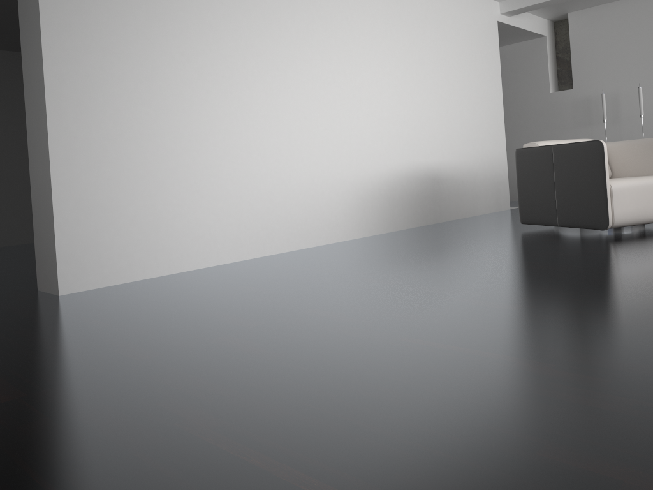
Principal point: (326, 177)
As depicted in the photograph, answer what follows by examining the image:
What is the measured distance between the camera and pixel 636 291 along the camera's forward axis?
2223 mm

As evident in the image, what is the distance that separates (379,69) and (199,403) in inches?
160

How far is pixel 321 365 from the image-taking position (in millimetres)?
1600

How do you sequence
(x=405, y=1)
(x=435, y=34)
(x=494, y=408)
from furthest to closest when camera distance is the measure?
(x=435, y=34) > (x=405, y=1) > (x=494, y=408)

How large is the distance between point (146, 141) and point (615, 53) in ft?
20.3

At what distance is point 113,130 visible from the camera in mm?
3273

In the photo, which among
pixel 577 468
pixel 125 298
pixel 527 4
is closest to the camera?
pixel 577 468

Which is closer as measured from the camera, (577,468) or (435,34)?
(577,468)

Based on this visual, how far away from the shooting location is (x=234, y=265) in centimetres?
370

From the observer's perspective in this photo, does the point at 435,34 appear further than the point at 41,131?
Yes

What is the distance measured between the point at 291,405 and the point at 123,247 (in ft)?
7.36

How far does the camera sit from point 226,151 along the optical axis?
3836 mm

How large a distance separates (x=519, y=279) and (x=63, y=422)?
1.98 m

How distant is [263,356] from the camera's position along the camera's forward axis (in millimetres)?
1719

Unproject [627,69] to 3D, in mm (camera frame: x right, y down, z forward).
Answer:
(3771, -1358, 7041)

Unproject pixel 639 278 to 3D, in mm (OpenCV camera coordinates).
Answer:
(1365, 440, 2451)

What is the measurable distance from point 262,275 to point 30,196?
4.66 meters

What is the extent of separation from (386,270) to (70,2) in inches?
90.7

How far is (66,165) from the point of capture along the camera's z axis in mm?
3075

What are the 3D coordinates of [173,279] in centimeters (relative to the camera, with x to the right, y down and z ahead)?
(-90, 60, 331)

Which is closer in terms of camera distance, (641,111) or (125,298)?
(125,298)

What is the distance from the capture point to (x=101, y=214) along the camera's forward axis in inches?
126

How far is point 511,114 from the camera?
26.7ft
